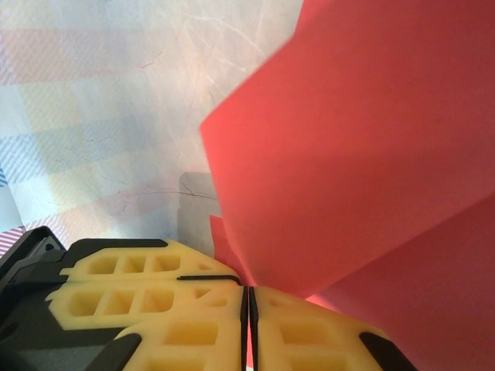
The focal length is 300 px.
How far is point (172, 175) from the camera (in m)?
0.132
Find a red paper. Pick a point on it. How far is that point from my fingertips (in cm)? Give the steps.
Where the fingertips would meet: pixel (248, 301), depth ≈ 9.3 cm
Red paper: pixel (354, 143), depth ≈ 6.9 cm
Ahead = object depth - fingertip depth = 6.9 - 9.3 = -2.4 cm
Right of the fingertips ≈ 2.4 cm
Down from the fingertips ≈ -4.5 cm
Straight-line distance = sqrt(ahead^2 + right^2 + down^2) = sqrt((-2.4)^2 + 2.4^2 + (-4.5)^2) = 5.6 cm
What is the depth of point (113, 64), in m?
0.136
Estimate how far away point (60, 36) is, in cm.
16.5
